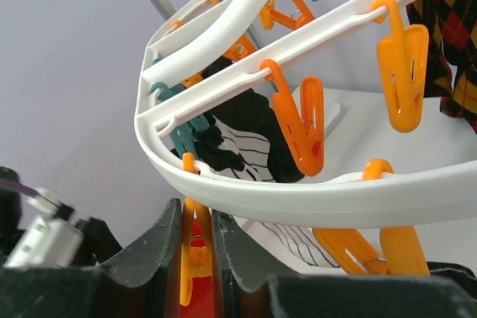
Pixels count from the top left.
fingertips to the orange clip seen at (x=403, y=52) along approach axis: 6.7 cm.
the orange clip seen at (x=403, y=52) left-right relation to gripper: Right.
